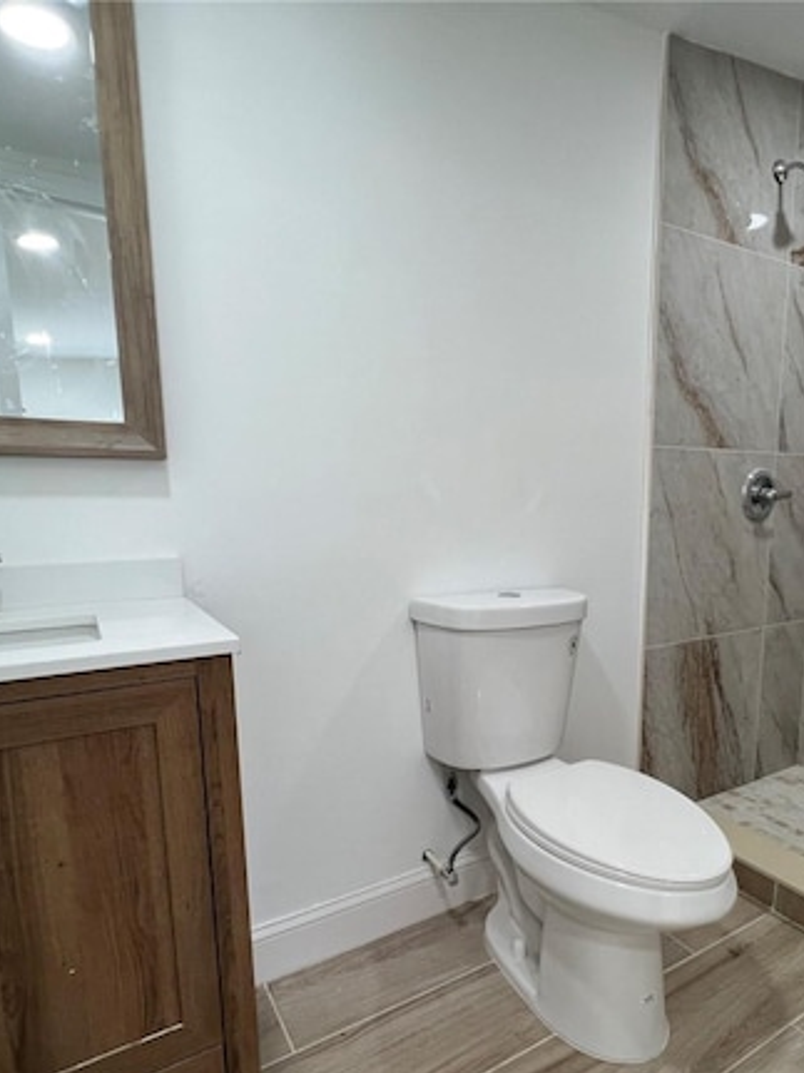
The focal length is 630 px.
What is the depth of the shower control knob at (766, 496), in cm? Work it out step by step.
Opposite edges: (743, 515), (777, 481)
Physical span ≈ 14.4 cm
Span in pixels = √((777 − 743)² + (515 − 481)²) = 48 px
Distance = focal length × physical span / span in pixels = 630 × 14.4 / 48 = 189.0 cm
